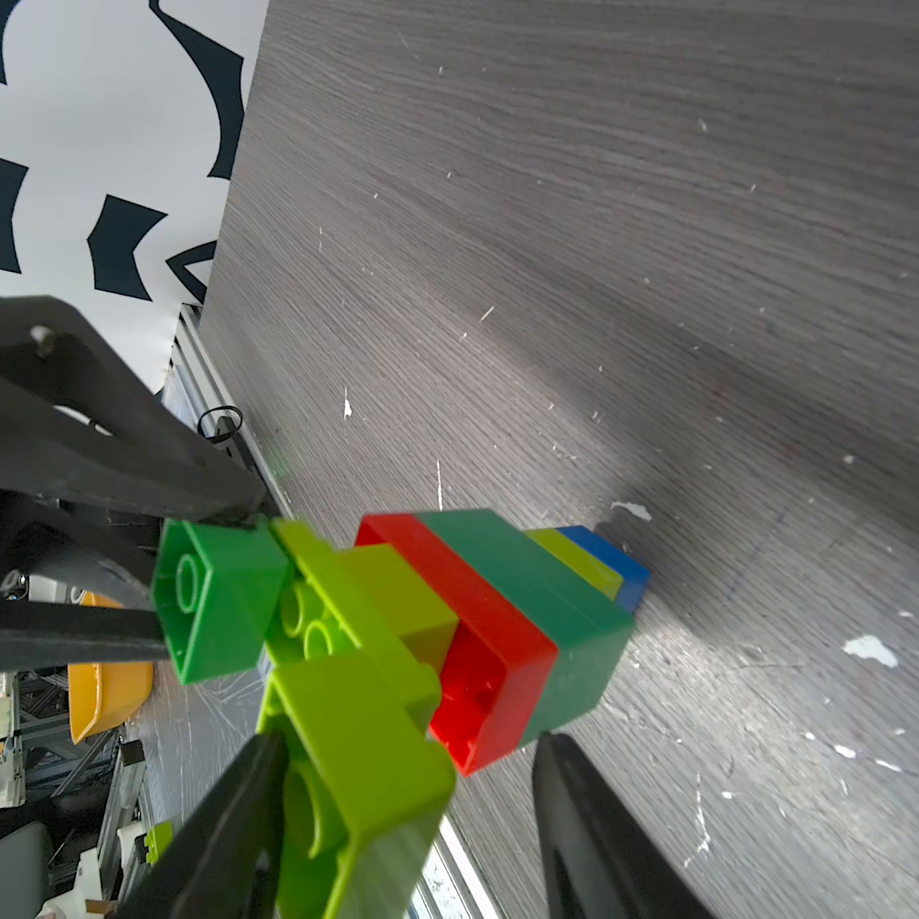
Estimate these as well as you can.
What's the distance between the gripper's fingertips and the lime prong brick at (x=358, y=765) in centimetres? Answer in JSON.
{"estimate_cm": 2.0}
